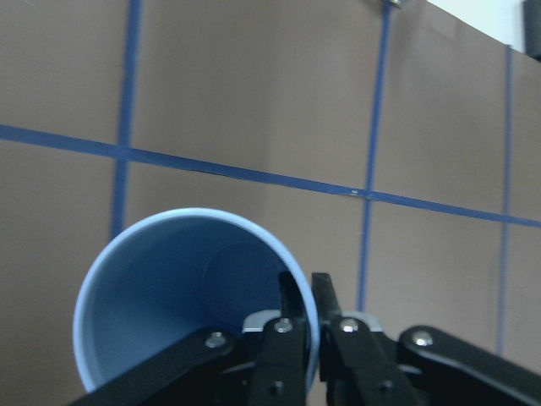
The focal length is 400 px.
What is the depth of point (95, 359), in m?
0.14
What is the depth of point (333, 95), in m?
0.40
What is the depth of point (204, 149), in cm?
32.7
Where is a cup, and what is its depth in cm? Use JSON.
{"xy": [188, 270], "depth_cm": 20.1}
